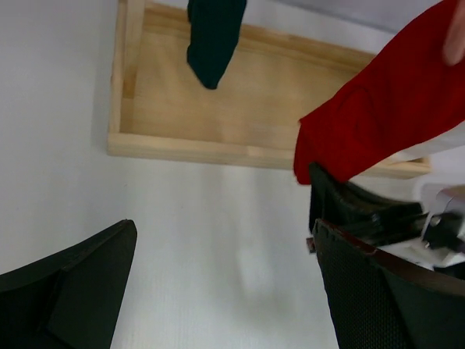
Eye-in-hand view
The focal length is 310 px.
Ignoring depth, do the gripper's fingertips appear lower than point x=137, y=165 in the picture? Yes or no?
yes
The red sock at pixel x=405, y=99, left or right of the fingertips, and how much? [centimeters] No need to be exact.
right: 14 centimeters
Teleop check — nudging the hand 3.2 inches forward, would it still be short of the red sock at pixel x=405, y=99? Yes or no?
yes
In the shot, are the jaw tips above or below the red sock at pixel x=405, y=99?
below
